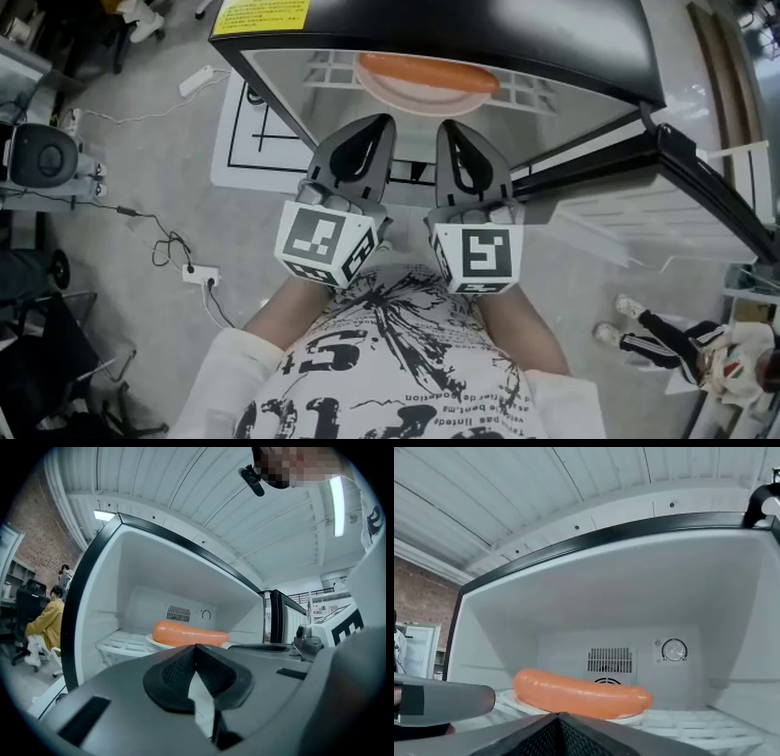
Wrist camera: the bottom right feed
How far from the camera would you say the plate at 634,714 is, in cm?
Approximately 11.3 cm.
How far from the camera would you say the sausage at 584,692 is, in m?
Approximately 0.133 m.
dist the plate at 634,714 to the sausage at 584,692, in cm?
Approximately 5.1 cm.
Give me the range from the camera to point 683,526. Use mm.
Approximately 122 mm.
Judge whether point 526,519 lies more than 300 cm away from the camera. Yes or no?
No.
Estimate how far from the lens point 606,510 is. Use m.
Approximately 1.615 m.
